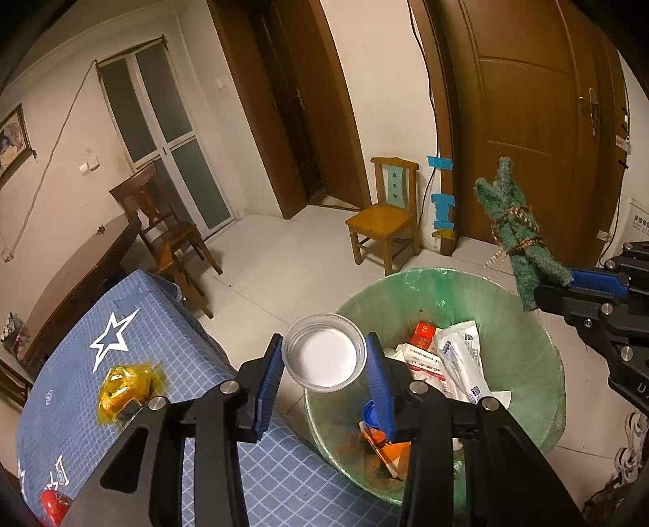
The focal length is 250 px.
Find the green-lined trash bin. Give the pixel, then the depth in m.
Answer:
(523, 357), 0.185 m

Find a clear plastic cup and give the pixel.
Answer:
(323, 350)

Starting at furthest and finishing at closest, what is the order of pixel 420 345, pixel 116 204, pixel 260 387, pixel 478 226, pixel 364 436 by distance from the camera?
pixel 116 204, pixel 478 226, pixel 420 345, pixel 364 436, pixel 260 387

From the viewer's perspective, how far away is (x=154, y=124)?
4.563 feet

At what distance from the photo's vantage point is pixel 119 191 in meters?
1.238

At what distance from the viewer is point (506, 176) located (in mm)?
104

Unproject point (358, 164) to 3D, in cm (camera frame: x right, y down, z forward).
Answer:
(17.5, -58.8, 120.7)

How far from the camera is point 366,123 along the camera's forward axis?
101.0 centimetres

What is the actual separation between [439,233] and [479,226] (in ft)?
0.929

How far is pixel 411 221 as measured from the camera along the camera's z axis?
1.114 m

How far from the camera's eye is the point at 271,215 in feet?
6.954

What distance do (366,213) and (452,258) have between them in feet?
1.676

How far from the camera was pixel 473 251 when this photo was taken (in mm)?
1166

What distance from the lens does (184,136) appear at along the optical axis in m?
1.632

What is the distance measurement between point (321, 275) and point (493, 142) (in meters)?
1.136

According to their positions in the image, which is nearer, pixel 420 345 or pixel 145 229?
pixel 420 345

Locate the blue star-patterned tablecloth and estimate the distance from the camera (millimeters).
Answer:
(134,324), 305 millimeters

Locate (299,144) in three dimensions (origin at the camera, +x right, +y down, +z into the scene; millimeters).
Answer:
(-209, -1081, 1840)

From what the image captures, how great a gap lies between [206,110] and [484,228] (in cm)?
228.7

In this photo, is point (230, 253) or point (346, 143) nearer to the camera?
point (346, 143)
